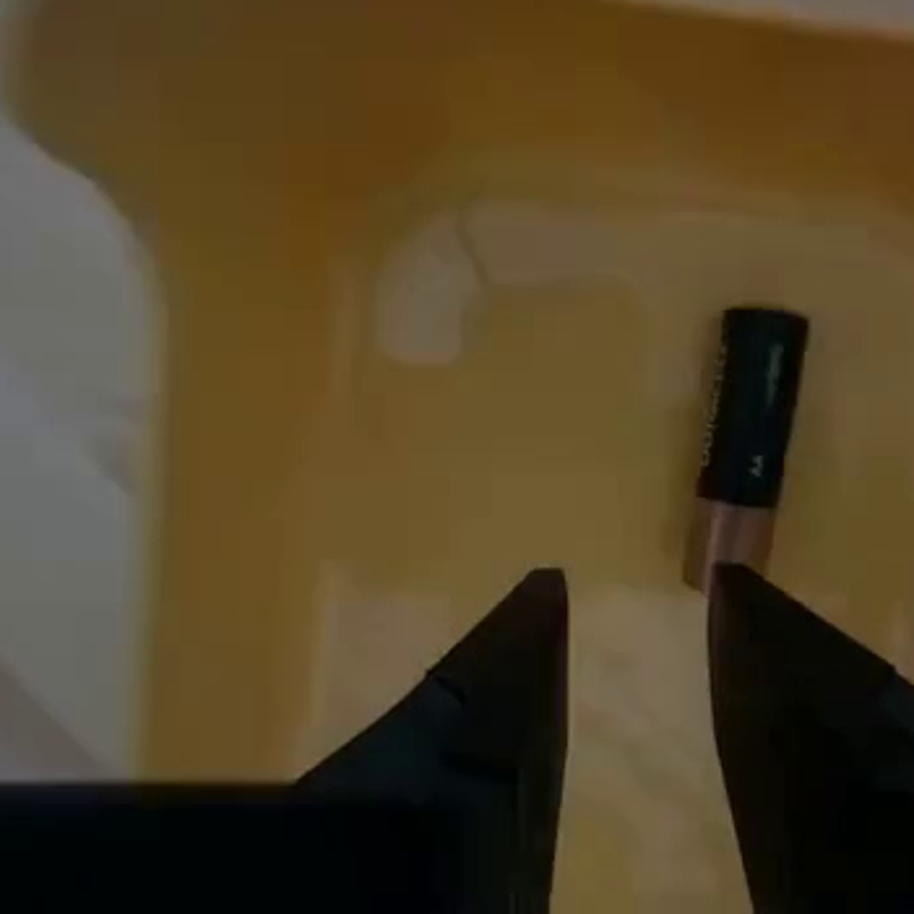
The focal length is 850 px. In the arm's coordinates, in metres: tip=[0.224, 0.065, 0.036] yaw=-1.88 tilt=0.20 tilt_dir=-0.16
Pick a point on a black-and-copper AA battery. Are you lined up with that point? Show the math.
Black-and-copper AA battery: pixel (761, 332)
Going straight down, the gripper lands at: (605, 514)
Offset right in the picture ≈ 0.026 m
Offset up in the picture ≈ 0.034 m
Picture right, in the arm's axes = (cos(yaw), sin(yaw)) = (cos(-1.88), sin(-1.88)) = (-0.304, -0.953)
Picture up, in the arm's axes = (-sin(yaw), cos(yaw)) = (0.953, -0.304)
Move = offset right × picture right + offset up × picture up = 0.026 × (-0.304, -0.953) + 0.034 × (0.953, -0.304) = (0.024, -0.035) m
New position = tip + move = (0.224, 0.065) + (0.024, -0.035) = (0.248, 0.030) m
Distance to move = √(0.024² + (-0.035)²) = 0.042 m
Lined up (within 0.02 m)? 0.042 ≥ 0.02, so no
